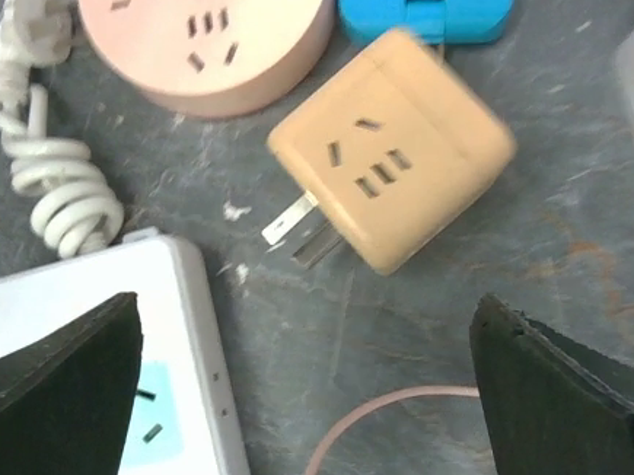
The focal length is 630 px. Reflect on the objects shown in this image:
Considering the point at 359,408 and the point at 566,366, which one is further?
the point at 359,408

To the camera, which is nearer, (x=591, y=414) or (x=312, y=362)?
(x=591, y=414)

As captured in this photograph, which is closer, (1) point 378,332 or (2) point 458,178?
(2) point 458,178

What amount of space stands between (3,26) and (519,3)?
20.6 centimetres

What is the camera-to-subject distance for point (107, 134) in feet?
0.872

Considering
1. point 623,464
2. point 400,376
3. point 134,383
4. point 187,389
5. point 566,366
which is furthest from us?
point 400,376

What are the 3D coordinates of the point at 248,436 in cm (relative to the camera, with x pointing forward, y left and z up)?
(24.2, 2.6, -7.6)

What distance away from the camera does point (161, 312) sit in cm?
22.0

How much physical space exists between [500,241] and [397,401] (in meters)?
0.072

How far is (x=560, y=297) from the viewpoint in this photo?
23.3 cm

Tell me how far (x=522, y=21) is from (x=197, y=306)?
16.7 cm

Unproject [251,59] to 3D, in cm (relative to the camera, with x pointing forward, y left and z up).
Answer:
(23.0, 2.4, 6.5)

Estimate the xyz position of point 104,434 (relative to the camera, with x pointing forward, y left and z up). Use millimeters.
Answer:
(122, 41, -38)

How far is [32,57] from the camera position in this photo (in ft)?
0.838

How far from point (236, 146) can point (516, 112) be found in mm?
111

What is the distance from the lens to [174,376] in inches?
8.55

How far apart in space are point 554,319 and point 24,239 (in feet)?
0.708

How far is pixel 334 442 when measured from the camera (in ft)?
0.779

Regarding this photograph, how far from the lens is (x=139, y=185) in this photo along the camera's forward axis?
0.261 meters

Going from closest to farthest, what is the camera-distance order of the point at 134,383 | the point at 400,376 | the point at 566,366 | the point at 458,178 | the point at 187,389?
1. the point at 566,366
2. the point at 134,383
3. the point at 458,178
4. the point at 187,389
5. the point at 400,376

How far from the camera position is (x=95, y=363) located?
0.117 meters

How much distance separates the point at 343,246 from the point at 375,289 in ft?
0.067

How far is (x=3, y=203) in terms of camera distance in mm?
268
